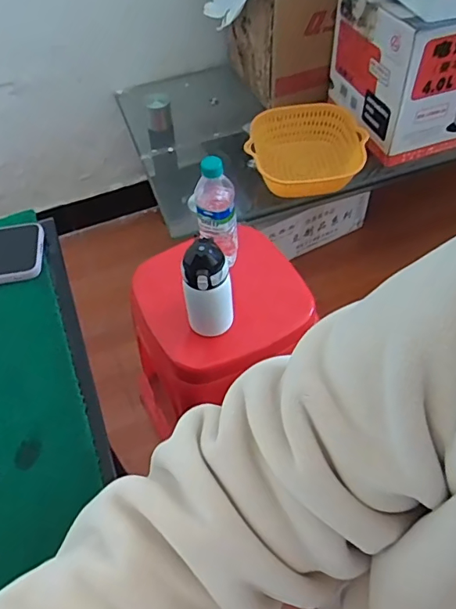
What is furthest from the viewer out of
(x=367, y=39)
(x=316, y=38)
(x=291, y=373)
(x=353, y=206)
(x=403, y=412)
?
(x=353, y=206)

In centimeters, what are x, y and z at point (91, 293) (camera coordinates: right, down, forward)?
(-39.7, -3.2, 141.6)

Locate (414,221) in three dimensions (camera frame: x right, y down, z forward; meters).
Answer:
(0.542, -0.242, 1.454)

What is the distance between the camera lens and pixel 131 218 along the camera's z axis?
1634 millimetres

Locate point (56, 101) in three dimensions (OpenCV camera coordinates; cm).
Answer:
(-46.6, -55.1, 130.4)

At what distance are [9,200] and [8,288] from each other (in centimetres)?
108.5

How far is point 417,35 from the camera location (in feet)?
2.794

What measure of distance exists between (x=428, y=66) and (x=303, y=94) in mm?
338

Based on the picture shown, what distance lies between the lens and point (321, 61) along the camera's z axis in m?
1.141

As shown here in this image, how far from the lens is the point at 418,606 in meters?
0.245

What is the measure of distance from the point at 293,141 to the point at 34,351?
821 millimetres

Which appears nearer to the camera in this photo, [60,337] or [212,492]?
[212,492]

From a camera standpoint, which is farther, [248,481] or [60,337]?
[60,337]

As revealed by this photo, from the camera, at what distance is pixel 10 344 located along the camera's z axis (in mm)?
458

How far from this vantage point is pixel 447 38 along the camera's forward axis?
0.871m

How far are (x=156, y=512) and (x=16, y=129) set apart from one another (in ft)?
4.273

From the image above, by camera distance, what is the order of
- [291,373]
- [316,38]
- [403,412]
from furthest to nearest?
[316,38] > [291,373] > [403,412]

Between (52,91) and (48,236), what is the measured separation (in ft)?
3.069

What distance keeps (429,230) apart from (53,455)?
1.350 metres

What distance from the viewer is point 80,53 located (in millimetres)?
1261

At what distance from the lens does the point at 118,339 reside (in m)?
1.328

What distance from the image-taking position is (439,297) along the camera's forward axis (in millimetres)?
236

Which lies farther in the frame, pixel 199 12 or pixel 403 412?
pixel 199 12
